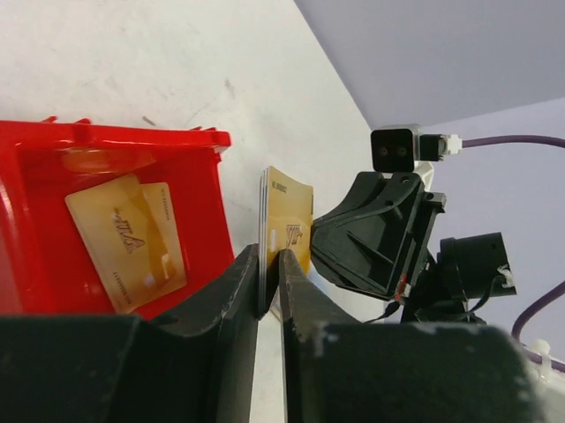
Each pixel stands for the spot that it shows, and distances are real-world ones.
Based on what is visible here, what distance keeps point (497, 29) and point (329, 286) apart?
537mm

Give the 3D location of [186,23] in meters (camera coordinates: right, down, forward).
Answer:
(-0.088, -0.181, 0.324)

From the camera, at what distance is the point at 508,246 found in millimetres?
759

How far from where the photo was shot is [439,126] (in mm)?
906

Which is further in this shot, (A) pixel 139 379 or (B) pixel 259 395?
(B) pixel 259 395

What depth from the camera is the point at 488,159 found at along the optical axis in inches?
32.54

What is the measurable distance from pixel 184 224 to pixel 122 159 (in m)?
0.097

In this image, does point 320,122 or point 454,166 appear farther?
point 454,166

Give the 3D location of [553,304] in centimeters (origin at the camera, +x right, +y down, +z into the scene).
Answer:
(55.3, 18.0, 69.4)

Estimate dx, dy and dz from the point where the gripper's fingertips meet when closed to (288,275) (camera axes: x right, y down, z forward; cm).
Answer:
(0.7, 0.1, -4.2)

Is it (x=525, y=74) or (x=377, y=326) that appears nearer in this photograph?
(x=377, y=326)

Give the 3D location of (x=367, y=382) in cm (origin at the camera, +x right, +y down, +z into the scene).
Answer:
(0.7, 1.4, 2.9)

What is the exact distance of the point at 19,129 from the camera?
11.8 centimetres

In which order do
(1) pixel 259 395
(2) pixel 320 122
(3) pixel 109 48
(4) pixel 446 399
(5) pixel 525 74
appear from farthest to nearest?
(5) pixel 525 74 → (2) pixel 320 122 → (1) pixel 259 395 → (3) pixel 109 48 → (4) pixel 446 399

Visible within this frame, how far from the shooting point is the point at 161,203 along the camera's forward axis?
0.267 m

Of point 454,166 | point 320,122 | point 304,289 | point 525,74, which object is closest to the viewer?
point 304,289

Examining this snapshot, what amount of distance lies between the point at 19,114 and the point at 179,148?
9.1cm

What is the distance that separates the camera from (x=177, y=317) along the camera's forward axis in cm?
7.4

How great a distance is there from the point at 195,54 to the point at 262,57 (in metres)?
0.138

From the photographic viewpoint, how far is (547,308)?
69.6 cm

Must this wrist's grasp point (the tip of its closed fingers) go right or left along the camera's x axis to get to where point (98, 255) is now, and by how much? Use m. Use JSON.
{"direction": "left", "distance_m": 0.110}

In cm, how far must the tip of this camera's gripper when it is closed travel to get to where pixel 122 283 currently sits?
13.1

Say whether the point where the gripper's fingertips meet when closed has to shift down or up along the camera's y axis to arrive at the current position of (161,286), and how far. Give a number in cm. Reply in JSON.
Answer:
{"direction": "down", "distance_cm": 3.6}

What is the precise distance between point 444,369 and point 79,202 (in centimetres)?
22.6

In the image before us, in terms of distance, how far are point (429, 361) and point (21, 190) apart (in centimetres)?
13.6

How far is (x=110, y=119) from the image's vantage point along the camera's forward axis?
242 mm

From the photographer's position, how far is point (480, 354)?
0.101 feet
